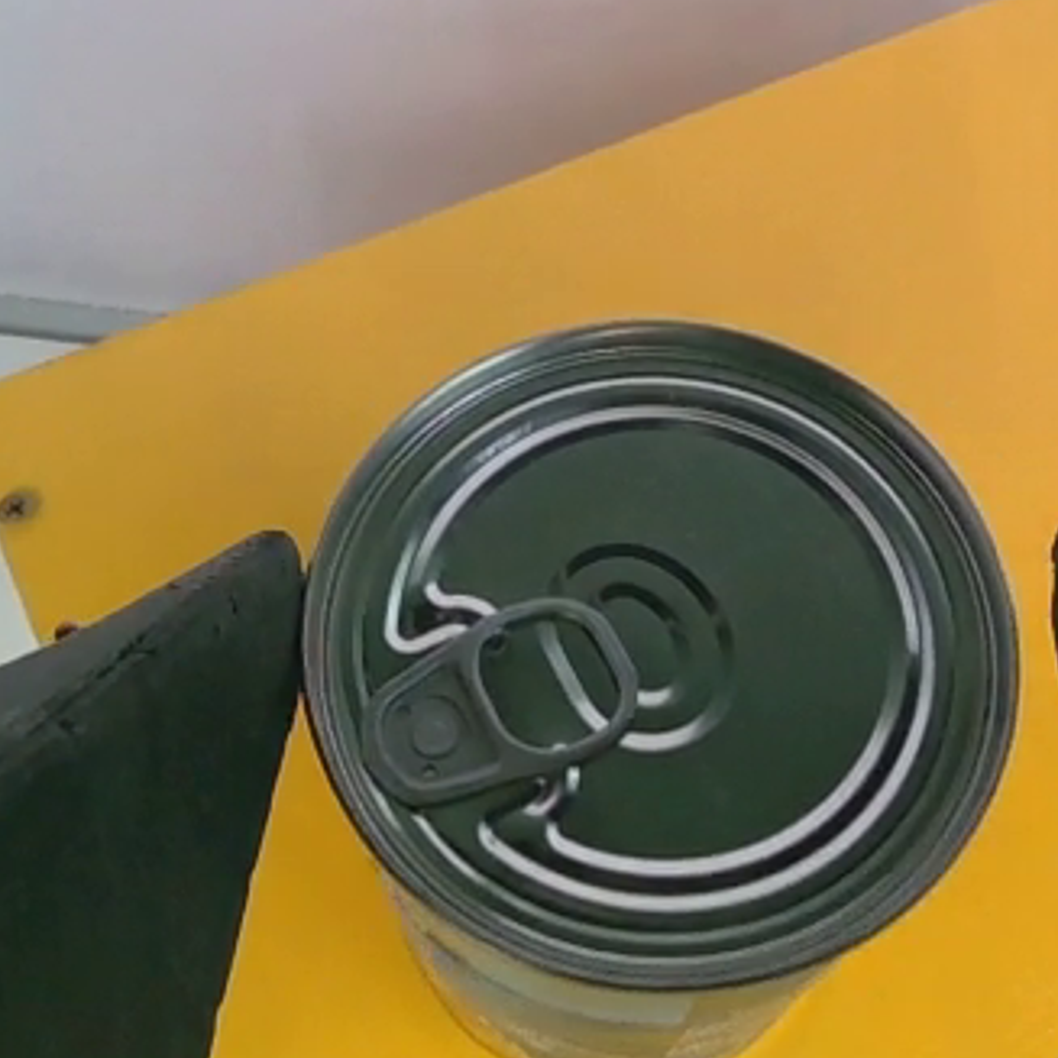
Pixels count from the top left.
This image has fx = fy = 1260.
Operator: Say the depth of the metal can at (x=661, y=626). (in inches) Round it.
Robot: 6 in
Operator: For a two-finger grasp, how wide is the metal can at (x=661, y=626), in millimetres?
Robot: 83 mm
